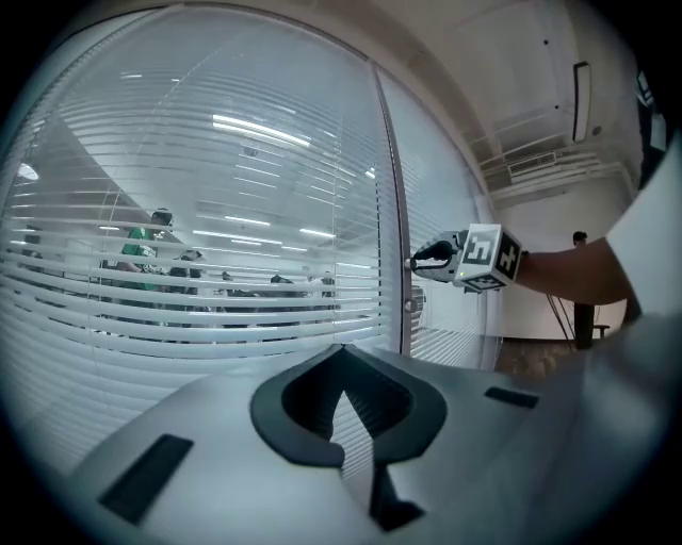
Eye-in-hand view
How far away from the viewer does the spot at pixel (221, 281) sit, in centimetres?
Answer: 17.4 centimetres.
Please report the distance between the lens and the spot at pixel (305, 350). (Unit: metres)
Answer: 0.225 metres.
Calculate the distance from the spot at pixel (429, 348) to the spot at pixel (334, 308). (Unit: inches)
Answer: 14.3 inches.
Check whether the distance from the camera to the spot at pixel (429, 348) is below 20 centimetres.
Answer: No.
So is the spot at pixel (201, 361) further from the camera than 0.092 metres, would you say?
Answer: Yes.
